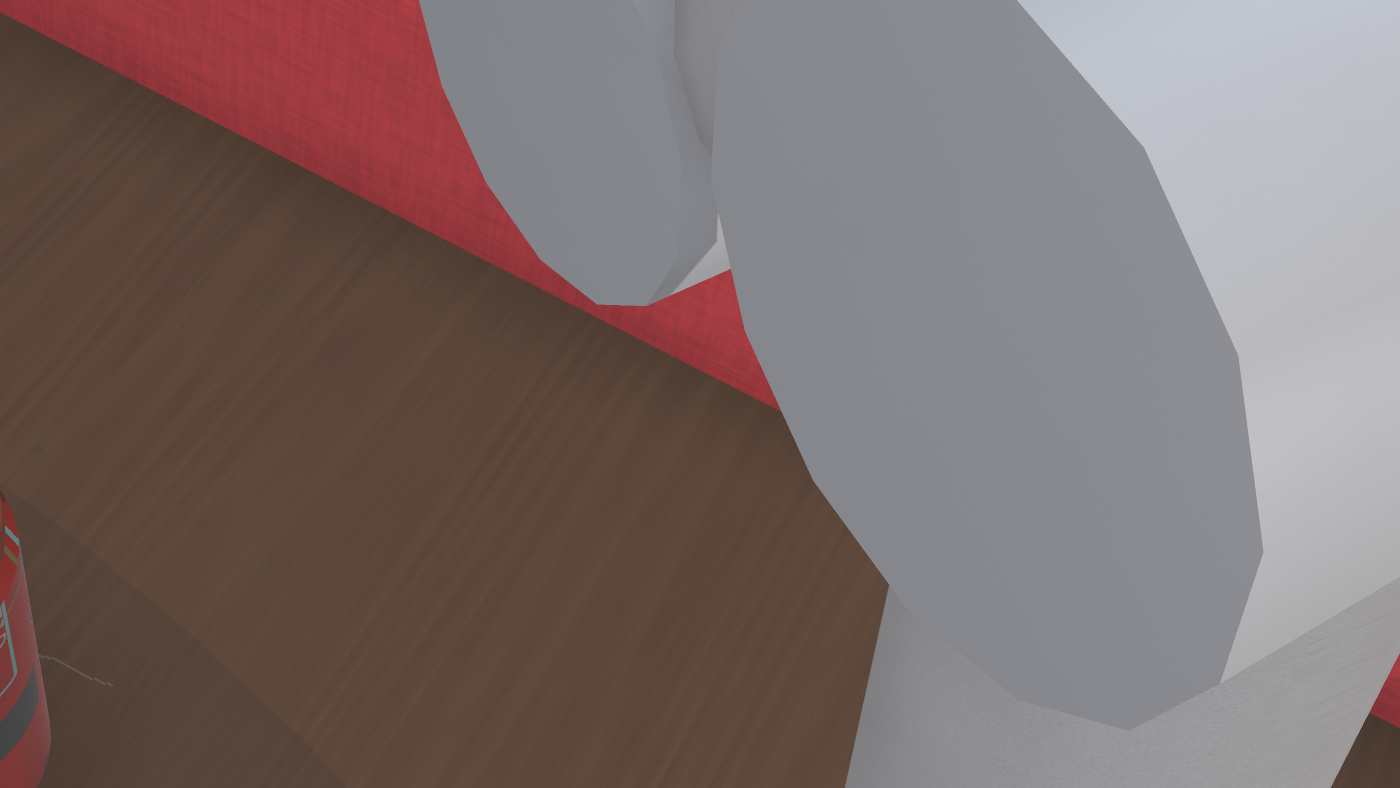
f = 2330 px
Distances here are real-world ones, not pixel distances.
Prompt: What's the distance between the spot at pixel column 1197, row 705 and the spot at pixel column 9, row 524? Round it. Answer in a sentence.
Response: Taking depth into account, the spot at pixel column 1197, row 705 and the spot at pixel column 9, row 524 are 16 in apart.

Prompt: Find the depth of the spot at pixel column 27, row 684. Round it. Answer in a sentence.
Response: The distance from the camera to the spot at pixel column 27, row 684 is 27 in.

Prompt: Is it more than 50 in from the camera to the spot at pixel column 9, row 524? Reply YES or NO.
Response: NO

